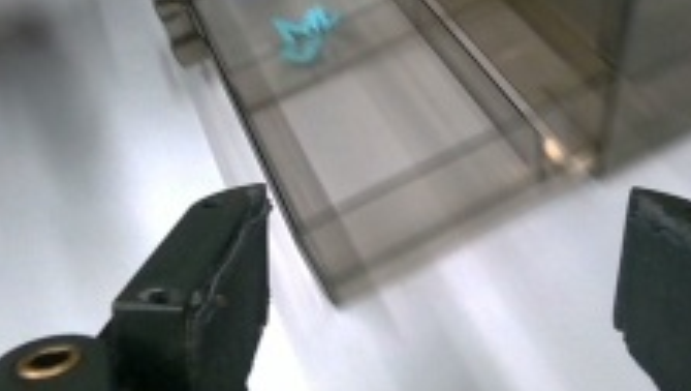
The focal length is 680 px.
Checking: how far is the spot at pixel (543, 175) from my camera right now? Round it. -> Close to 7 inches.
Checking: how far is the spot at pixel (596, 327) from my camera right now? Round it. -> Close to 6 inches.
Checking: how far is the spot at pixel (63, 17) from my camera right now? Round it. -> Close to 11 inches.
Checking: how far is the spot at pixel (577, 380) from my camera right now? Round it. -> Close to 6 inches.
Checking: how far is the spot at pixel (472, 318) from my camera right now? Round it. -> Close to 6 inches.
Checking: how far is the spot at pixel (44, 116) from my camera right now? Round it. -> Close to 10 inches.
